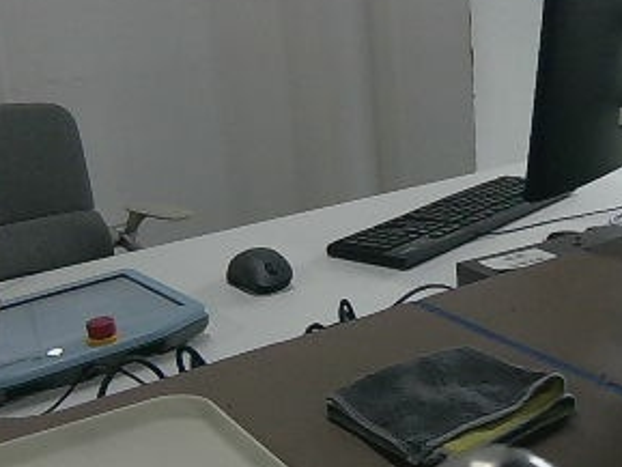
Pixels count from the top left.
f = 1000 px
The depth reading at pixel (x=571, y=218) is 56.5 in.
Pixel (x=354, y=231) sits 59.3 in from the camera.
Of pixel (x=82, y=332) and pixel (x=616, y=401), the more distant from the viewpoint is pixel (x=82, y=332).
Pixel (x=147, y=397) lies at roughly 29.0 in from the camera.
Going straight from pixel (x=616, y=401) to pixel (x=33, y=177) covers 71.8 in.
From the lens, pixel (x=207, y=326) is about 45.8 in away.
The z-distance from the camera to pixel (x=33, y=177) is 89.4 in.
